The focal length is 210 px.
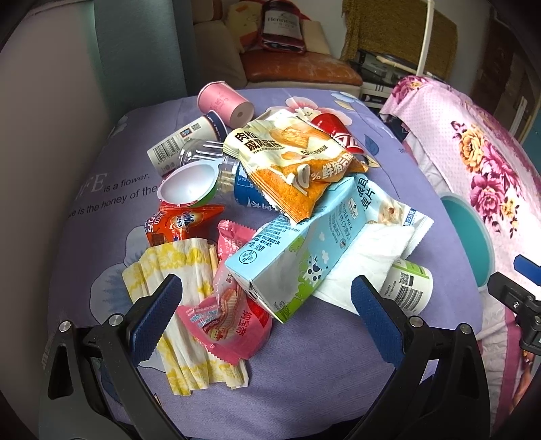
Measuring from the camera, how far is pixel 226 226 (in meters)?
0.186

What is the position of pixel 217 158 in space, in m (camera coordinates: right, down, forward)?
(-0.046, -0.060, 0.192)

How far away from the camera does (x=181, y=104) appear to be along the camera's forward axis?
39.2cm

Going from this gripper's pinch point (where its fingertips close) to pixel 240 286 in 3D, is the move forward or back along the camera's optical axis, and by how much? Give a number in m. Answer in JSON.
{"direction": "forward", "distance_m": 0.023}

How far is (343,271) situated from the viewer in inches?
5.79

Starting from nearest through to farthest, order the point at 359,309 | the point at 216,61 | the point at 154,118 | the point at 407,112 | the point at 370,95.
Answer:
the point at 359,309 → the point at 154,118 → the point at 407,112 → the point at 216,61 → the point at 370,95

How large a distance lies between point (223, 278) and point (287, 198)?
2.97 inches

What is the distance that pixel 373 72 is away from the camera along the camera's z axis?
1184mm

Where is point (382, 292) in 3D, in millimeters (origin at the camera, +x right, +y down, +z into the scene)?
(94, 57, 140)

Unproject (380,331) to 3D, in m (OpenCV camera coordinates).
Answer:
(0.050, 0.048, 0.070)

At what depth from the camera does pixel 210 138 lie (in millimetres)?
262

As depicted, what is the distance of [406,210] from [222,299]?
18.9 cm

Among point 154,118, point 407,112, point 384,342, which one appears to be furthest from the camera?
point 407,112

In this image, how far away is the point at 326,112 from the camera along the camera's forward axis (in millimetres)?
368

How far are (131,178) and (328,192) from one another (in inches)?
11.07

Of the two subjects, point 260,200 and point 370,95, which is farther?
point 370,95

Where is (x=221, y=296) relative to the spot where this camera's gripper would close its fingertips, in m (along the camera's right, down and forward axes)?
(-0.031, 0.021, 0.011)

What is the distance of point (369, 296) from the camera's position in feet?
0.285

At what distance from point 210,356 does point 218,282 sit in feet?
0.226

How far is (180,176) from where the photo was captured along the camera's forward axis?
7.78 inches

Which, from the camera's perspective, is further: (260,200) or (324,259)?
(260,200)

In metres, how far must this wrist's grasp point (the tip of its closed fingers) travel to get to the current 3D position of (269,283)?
0.010

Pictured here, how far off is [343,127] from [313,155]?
13.2cm

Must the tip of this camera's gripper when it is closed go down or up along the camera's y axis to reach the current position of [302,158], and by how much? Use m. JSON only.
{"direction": "up", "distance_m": 0.081}

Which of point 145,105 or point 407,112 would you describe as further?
point 407,112

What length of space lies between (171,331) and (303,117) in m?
0.387

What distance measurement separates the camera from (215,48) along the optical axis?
0.651 m
